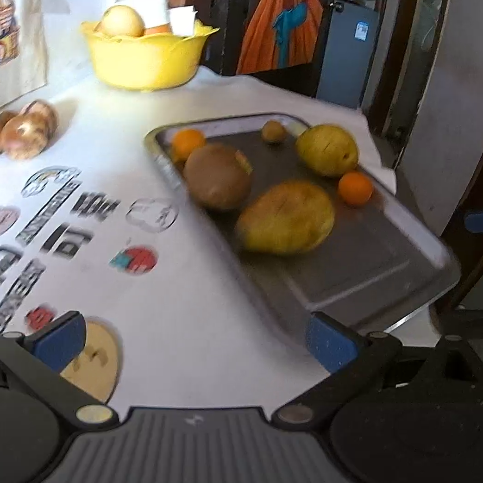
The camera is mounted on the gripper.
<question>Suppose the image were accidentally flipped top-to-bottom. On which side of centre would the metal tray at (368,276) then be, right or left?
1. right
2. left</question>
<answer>1.</answer>
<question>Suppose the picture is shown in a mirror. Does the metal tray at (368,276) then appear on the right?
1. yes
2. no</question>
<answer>2.</answer>
